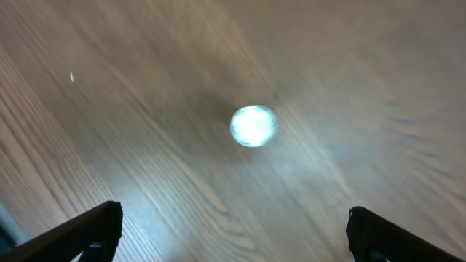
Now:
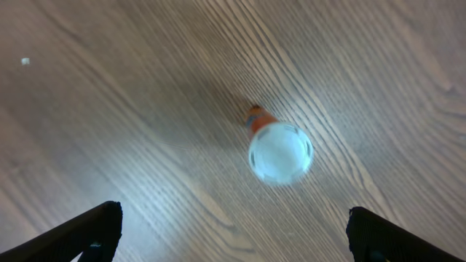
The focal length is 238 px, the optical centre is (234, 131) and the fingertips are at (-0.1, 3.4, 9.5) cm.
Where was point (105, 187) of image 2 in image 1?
[123, 176]
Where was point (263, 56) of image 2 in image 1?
[253, 74]
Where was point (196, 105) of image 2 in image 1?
[199, 112]
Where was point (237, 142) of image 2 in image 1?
[230, 141]
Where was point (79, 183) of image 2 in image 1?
[103, 173]
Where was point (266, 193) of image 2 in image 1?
[252, 182]
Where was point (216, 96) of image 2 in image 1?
[217, 105]
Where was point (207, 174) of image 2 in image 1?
[205, 166]
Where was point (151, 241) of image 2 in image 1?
[158, 224]
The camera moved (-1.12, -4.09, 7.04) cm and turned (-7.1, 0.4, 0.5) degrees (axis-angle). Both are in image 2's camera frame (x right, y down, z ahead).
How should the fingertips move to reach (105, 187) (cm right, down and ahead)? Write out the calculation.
Same point in image 1: (123, 176)
Lens distortion: small
Corrected for the turn = (123, 176) rotated by (7.1, -0.4, -0.5) degrees = (123, 147)
Parallax in y = 147 - 187 = -40 px
Pixels from centre = 147 - 131 = 16 px
Depth = (focal length × move down - pixels from centre × move ahead) / parallax = (238 × (-4.09) - 16 × 7.04) / (-40) = (-973.42 - 112.64) / (-40) = -1086.06 / (-40) = 27.2 cm
Right of the camera ≈ -14.9 cm
Down from the camera ≈ 6.4 cm
From the fingertips = (right, down, depth) - fingertips = (-14.9, 6.4, 27.2) - (-0.1, 3.4, 9.5) = (-14.8, 3.0, 17.7) cm
Between the fingers? no
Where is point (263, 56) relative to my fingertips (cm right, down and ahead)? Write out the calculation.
Same point in image 1: (253, 74)
Lens distortion: small
Corrected for the turn = (253, 74) rotated by (7.1, -0.4, -0.5) degrees = (251, 42)
Parallax in y = 42 - 56 = -14 px
Pixels from centre = 42 - 131 = -89 px
Depth = (focal length × move down - pixels from centre × move ahead) / parallax = (238 × (-4.09) - (-89) × 7.04) / (-14) = (-973.42 - (-626.56)) / (-14) = -346.86 / (-14) = 24.8 cm
Right of the camera = (x - centre x) × depth / focal length = (263 - 234) × 24.8 / 238 = 3.0 cm
Down from the camera = (y - centre y) × depth / focal length = (56 - 131) × 24.8 / 238 = -7.8 cm
From the fingertips = (right, down, depth) - fingertips = (3.0, -7.8, 24.8) - (-0.1, 3.4, 9.5) = (3.1, -11.2, 15.3) cm
Between the fingers? no
